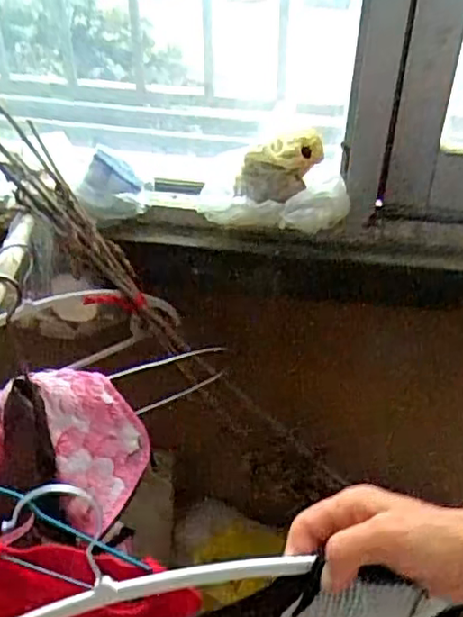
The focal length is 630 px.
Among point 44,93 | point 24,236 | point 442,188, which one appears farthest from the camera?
point 44,93

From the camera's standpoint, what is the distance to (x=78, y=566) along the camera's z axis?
21.50 inches

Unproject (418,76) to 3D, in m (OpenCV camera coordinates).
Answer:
(0.192, -0.236, 0.659)

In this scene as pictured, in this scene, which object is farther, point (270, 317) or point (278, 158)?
point (270, 317)

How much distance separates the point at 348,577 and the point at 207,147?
2.523ft

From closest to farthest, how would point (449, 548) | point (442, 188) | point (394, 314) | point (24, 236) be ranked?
point (449, 548)
point (24, 236)
point (442, 188)
point (394, 314)

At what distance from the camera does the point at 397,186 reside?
720mm

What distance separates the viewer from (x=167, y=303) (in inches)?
31.53

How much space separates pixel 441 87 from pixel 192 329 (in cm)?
39.9

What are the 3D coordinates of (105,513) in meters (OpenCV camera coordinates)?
(-0.142, 0.232, 0.696)

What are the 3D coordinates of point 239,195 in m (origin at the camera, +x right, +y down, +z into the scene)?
(0.009, -0.125, 0.715)

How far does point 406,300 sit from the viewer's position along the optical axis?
77.3cm

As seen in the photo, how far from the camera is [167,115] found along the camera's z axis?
3.393 ft

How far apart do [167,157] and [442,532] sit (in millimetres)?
778

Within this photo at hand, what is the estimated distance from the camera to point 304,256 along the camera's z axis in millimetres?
750

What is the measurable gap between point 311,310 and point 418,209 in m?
0.17

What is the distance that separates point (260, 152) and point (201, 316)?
219 millimetres

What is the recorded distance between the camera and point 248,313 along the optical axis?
800 millimetres

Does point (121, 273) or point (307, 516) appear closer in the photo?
point (307, 516)

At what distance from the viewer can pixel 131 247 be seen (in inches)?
29.70

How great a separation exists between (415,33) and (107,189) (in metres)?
0.37

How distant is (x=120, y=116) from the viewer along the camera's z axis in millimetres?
1105

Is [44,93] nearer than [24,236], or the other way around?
[24,236]
